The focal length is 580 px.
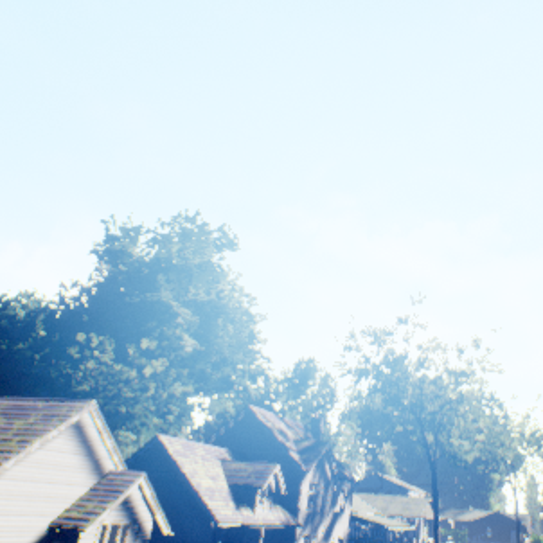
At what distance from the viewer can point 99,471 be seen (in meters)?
26.7

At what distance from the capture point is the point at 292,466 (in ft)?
144

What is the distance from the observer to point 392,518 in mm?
68824

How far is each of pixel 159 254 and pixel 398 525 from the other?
39913 millimetres

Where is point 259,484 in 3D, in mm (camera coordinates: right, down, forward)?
(-230, 13151, 37683)

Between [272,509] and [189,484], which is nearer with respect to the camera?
[189,484]

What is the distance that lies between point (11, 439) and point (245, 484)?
1785cm

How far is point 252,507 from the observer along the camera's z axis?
37.9 meters

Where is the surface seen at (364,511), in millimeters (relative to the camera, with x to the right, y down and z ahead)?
(10764, 25969, 63970)

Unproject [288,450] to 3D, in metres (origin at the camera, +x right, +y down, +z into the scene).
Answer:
(1.79, 13.05, 43.93)

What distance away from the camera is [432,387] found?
183 ft

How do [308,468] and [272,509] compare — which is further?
[308,468]

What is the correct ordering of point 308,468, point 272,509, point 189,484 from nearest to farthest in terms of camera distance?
point 189,484, point 272,509, point 308,468

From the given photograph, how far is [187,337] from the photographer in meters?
69.3

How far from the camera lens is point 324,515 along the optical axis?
1809 inches

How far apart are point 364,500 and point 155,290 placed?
36569mm

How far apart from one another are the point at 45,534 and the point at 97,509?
1901 millimetres

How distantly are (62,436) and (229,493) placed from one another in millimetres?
15593

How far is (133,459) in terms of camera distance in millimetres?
37962

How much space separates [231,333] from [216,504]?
46.5 m

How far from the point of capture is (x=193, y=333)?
76857mm

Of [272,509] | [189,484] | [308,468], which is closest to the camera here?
[189,484]
